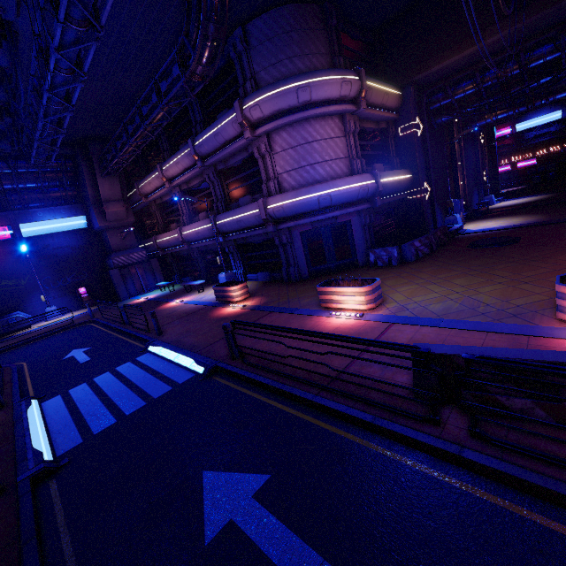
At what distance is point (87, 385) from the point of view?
914cm

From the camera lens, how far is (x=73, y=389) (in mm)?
9062

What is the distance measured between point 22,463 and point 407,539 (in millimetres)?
7068

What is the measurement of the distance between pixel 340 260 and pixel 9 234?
1001 inches

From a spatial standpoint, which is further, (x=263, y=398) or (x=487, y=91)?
(x=487, y=91)

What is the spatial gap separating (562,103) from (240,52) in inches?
1754

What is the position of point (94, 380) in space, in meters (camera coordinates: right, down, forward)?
(-6.25, 3.24, 9.38)

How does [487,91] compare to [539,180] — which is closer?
[487,91]

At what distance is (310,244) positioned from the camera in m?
15.5

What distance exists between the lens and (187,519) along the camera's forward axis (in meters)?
3.89

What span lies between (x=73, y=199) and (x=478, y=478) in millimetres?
31006

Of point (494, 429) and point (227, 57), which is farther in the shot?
point (227, 57)

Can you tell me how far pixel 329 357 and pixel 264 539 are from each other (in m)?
3.89

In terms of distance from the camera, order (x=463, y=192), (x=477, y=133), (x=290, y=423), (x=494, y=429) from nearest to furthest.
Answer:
(x=494, y=429)
(x=290, y=423)
(x=463, y=192)
(x=477, y=133)

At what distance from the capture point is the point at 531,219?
17000 millimetres

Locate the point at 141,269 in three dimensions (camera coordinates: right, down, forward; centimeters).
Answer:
(-1277, -123, 2547)

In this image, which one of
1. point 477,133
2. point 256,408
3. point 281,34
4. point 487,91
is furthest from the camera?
point 477,133

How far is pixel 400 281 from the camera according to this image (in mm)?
11320

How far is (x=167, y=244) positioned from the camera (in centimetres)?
2398

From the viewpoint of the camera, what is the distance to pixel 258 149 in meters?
14.6

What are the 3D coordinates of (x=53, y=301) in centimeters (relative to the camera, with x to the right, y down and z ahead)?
(-1956, 155, 2412)

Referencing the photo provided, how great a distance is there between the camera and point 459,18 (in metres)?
13.9

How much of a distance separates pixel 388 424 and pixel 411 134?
58.5 feet
